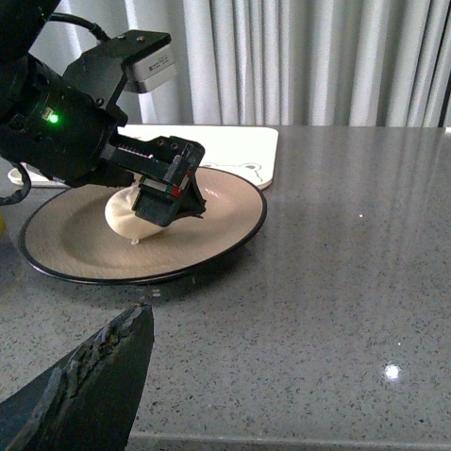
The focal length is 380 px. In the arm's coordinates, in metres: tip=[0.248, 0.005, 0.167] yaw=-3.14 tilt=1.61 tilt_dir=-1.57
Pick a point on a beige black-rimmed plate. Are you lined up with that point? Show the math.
Beige black-rimmed plate: at (69, 242)
Where the gripper would land, going straight down: below the image
Error right in the image ≈ -0.193 m
Error up in the image ≈ 0.214 m
Image right, in the arm's axes = (cos(yaw), sin(yaw)) = (cos(-3.14), sin(-3.14)) = (-1.000, -0.002)
Image up, in the arm's axes = (-sin(yaw), cos(yaw)) = (0.002, -1.000)
Move = error right * image right + error up * image up = -0.193 * (-1.000, -0.002) + 0.214 * (0.002, -1.000) = (0.193, -0.214) m
Goal = tip + move = (0.248, 0.005) + (0.193, -0.214) = (0.441, -0.209) m
Distance to move = sqrt(0.193^2 + (-0.214)^2) = 0.288 m
Lined up (within 0.02 m)? 0.288 >= 0.02, so no
